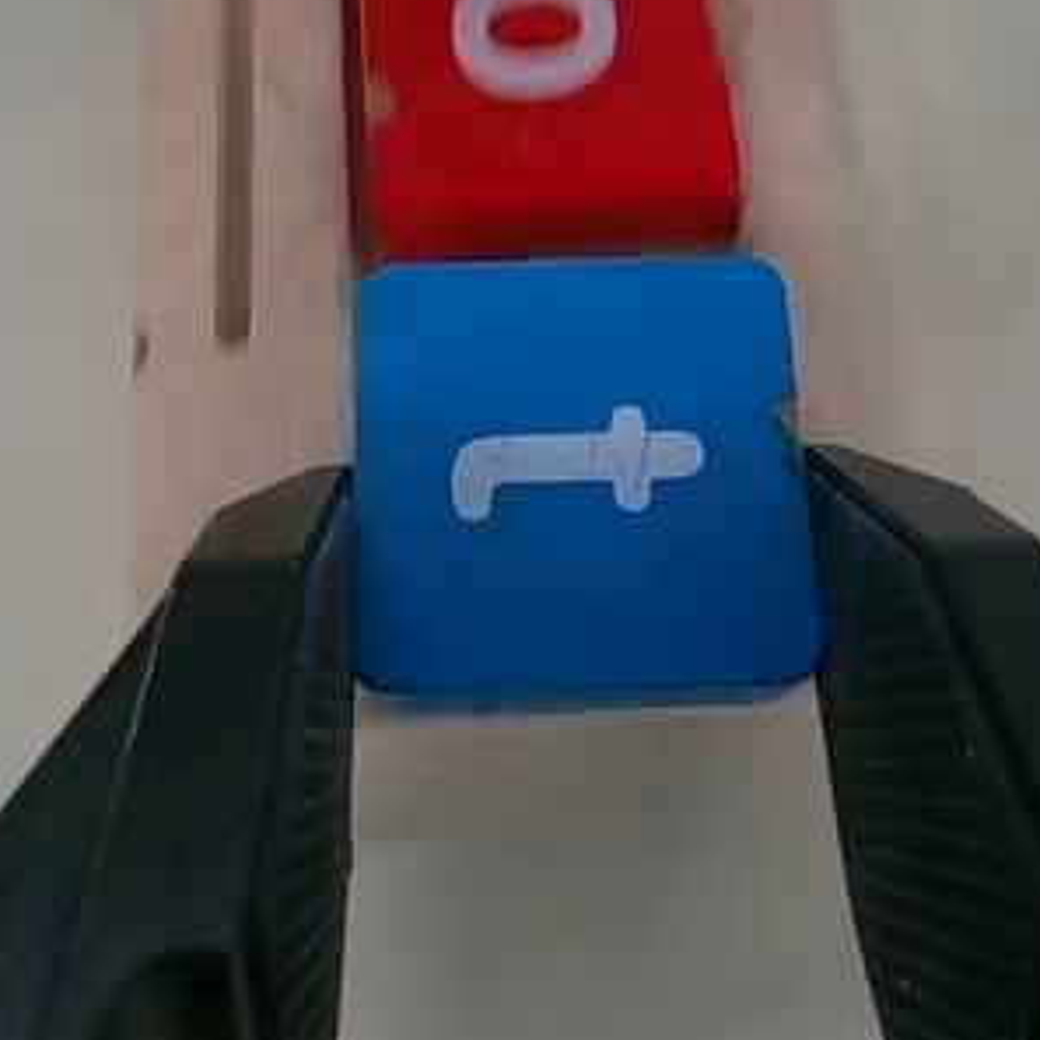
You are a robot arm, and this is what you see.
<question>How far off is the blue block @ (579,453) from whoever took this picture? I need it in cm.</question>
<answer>9.5 centimetres</answer>
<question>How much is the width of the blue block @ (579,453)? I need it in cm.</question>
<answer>3.1 centimetres</answer>
